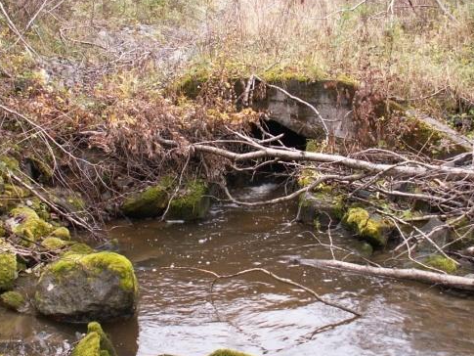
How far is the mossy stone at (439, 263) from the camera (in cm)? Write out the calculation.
Endpoints: (425, 258), (457, 269)
Physical span ≈ 35.9 cm
Span in pixels = √((457 − 425)² + (269 − 258)²) = 34 px
Focal length ≈ 570 px
Depth = focal length × physical span ÷ span in pixels = 570 × 35.9 ÷ 34 = 601.9 cm
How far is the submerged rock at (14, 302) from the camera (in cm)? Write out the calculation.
Endpoints: (0, 299), (25, 299)
Physical span ≈ 22.1 cm
Span in pixels = 25 − 0 = 25 px
Depth = focal length × physical span ÷ span in pixels = 570 × 22.1 ÷ 25 = 503.9 cm
